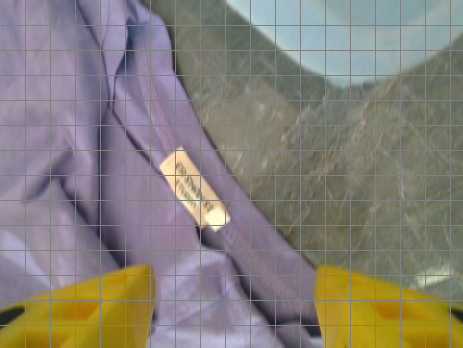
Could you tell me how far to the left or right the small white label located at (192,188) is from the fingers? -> 2cm left.
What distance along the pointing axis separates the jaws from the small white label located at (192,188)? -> About 6cm, forward only.
